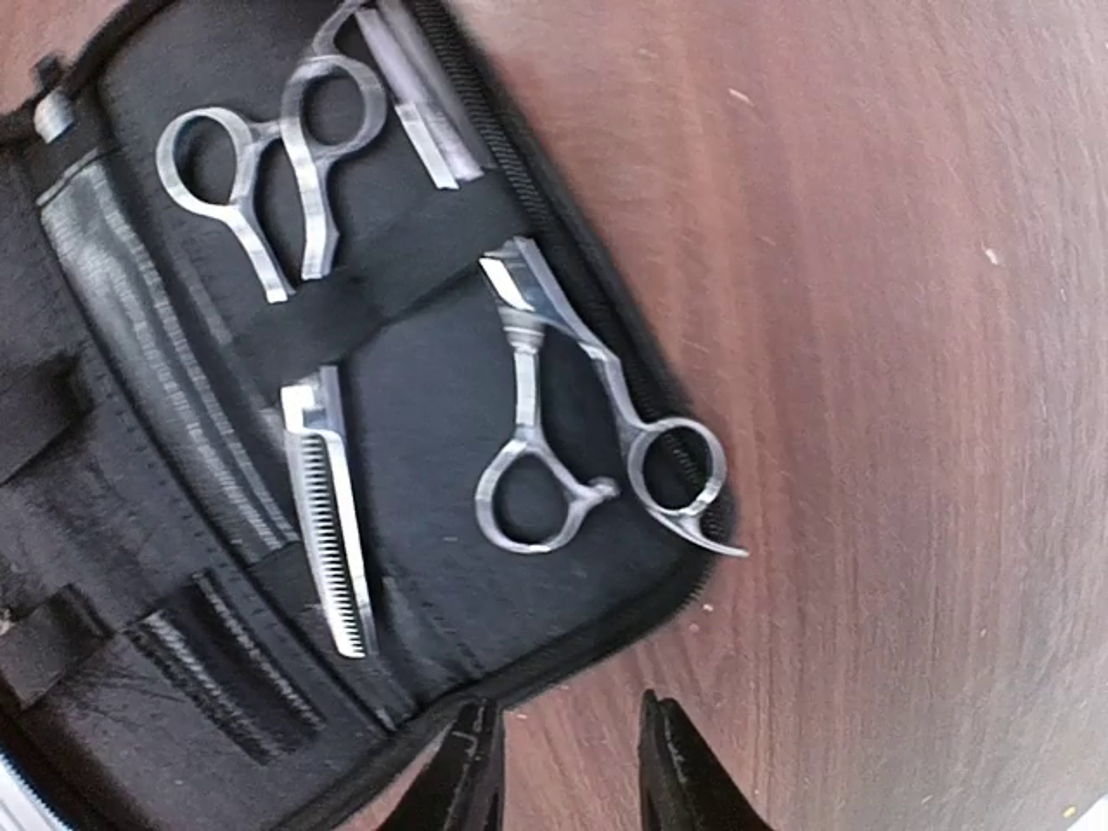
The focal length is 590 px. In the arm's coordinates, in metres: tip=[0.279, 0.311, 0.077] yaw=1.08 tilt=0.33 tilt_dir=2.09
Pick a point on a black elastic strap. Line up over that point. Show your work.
Black elastic strap: pixel (437, 241)
Spot straight below the gripper: (530, 590)
Offset right in the image ≈ -0.020 m
Offset up in the image ≈ 0.088 m
Image right, in the arm's axes = (cos(yaw), sin(yaw)) = (cos(1.08), sin(1.08)) = (0.471, 0.882)
Image up, in the arm's axes = (-sin(yaw), cos(yaw)) = (-0.882, 0.471)
Move = offset right × image right + offset up × image up = -0.020 × (0.471, 0.882) + 0.088 × (-0.882, 0.471) = (-0.087, 0.024) m
Target = tip + move = (0.279, 0.311) + (-0.087, 0.024) = (0.192, 0.335) m
Length of the move = √((-0.087)² + 0.024²) = 0.090 m
Lined up before moving (within 0.02 m)? 0.090 ≥ 0.02, so no
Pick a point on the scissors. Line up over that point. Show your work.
Scissors: pixel (532, 303)
Spot straight below the gripper: (530, 590)
Offset right in the image ≈ 0.002 m
Offset up in the image ≈ 0.073 m
Image right, in the arm's axes = (cos(yaw), sin(yaw)) = (cos(1.08), sin(1.08)) = (0.471, 0.882)
Image up, in the arm's axes = (-sin(yaw), cos(yaw)) = (-0.882, 0.471)
Move = offset right × image right + offset up × image up = 0.002 × (0.471, 0.882) + 0.073 × (-0.882, 0.471) = (-0.063, 0.036) m
Target = tip + move = (0.279, 0.311) + (-0.063, 0.036) = (0.216, 0.347) m
Length of the move = √((-0.063)² + 0.036²) = 0.073 m
Lined up before moving (within 0.02 m)? 0.073 ≥ 0.02, so no
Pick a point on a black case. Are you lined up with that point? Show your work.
Black case: pixel (179, 693)
Spot straight below the gripper: (530, 590)
Offset right in the image ≈ -0.096 m
Offset up in the image ≈ -0.020 m
Image right, in the arm's axes = (cos(yaw), sin(yaw)) = (cos(1.08), sin(1.08)) = (0.471, 0.882)
Image up, in the arm's axes = (-sin(yaw), cos(yaw)) = (-0.882, 0.471)
Move = offset right × image right + offset up × image up = -0.096 × (0.471, 0.882) + (-0.020) × (-0.882, 0.471) = (-0.028, -0.094) m
Target = tip + move = (0.279, 0.311) + (-0.028, -0.094) = (0.251, 0.217) m
Length of the move = √((-0.028)² + (-0.094)²) = 0.098 m
Lined up (within 0.02 m)? 0.098 ≥ 0.02, so no
